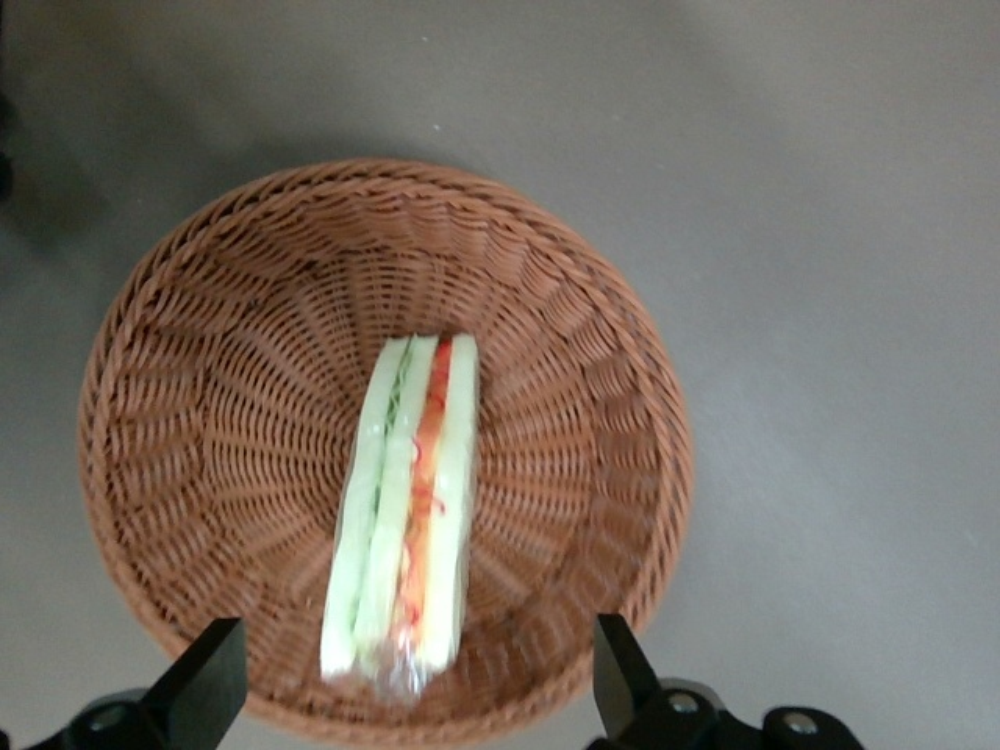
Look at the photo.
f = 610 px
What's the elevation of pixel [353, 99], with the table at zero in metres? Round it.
0.00 m

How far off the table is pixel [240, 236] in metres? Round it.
0.05 m

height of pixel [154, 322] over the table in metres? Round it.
0.05 m

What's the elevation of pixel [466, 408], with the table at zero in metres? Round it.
0.06 m

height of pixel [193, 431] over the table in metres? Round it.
0.02 m

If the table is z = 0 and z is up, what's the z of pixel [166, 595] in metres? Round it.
0.05 m

